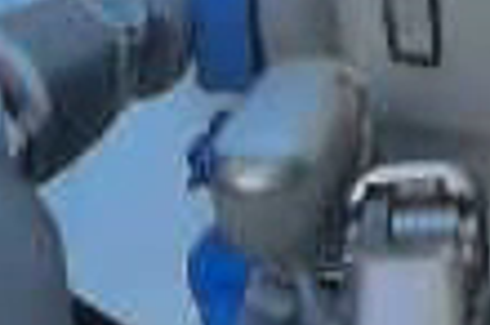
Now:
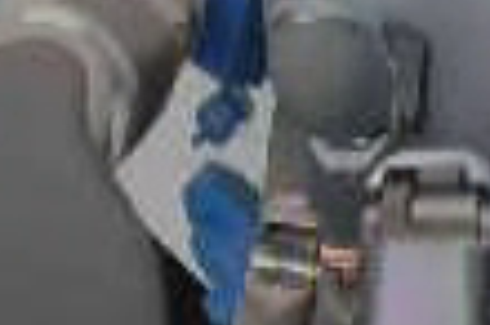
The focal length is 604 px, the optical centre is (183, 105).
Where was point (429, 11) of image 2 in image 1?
out of view
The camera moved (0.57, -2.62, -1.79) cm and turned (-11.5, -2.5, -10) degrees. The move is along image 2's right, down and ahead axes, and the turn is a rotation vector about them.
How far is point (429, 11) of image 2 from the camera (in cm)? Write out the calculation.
Match in image 1: out of view, so can't triangulate
Depth ≈ 11.6 cm
